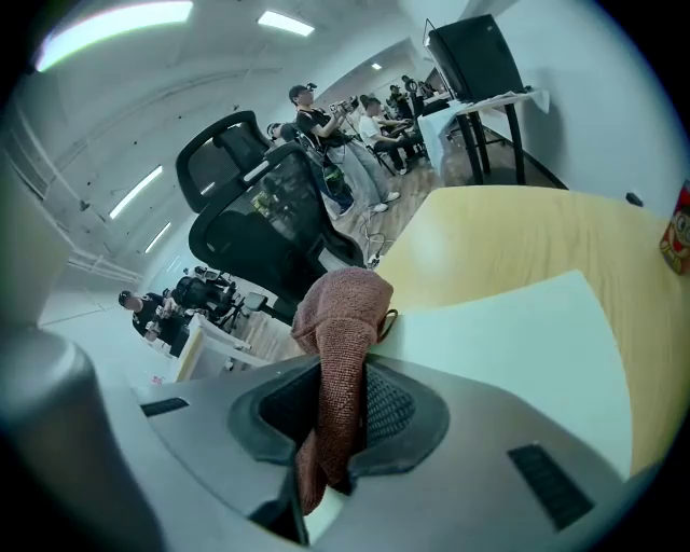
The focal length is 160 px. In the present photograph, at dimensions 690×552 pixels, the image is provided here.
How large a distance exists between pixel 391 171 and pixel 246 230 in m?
2.667

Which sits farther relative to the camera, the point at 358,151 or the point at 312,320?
the point at 358,151

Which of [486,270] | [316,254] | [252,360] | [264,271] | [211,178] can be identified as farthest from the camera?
[252,360]

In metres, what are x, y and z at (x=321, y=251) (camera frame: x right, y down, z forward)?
(-0.083, -0.079, 0.621)

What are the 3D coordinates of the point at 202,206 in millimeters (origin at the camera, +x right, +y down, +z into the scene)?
(-376, -175, 336)

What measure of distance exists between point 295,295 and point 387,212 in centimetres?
154.4

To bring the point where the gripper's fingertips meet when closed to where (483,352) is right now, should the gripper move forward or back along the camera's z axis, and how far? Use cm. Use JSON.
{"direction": "back", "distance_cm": 3.5}

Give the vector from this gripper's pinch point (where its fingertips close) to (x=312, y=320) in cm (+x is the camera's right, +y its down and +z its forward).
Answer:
(-1.5, -2.0, 0.2)

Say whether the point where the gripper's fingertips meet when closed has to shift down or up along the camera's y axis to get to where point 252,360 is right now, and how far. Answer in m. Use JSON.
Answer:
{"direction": "down", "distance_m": 0.596}

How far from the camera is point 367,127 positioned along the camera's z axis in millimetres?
1924

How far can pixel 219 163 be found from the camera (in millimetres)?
318

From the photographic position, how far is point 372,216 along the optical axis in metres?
1.924

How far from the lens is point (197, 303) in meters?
1.935

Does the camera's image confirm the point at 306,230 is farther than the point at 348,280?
Yes

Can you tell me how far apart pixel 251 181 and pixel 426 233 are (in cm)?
44.4

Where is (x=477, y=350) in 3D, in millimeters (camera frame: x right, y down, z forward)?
(78, 46, 74)

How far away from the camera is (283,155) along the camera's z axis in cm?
44.2

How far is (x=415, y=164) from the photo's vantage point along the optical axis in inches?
85.95

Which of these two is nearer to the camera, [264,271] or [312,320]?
[312,320]

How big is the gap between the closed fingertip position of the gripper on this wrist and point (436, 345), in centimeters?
6.8

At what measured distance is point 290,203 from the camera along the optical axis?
1.743 feet

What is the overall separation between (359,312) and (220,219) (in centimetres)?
44.6

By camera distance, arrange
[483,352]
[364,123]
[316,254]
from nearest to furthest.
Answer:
[483,352] → [316,254] → [364,123]

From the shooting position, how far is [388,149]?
79.75 inches

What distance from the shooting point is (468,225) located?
200mm

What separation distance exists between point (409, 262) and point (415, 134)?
2609 mm
